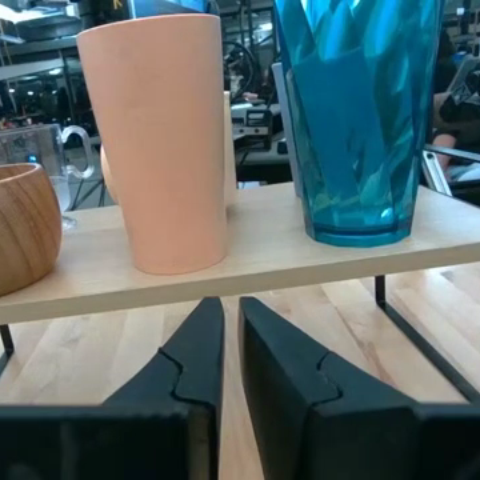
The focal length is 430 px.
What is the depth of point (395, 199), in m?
0.240
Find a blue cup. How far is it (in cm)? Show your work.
Location: (358, 44)
Endpoints: (292, 123), (428, 123)
Apparent size = 428 − 292 = 136 px
Physical size ≈ 7.1 cm
Distance from the camera = focal length × physical size / apparent size = 430 × 7.1 / 136 = 22.4 cm
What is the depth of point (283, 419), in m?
0.071
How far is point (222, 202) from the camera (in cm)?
25.3
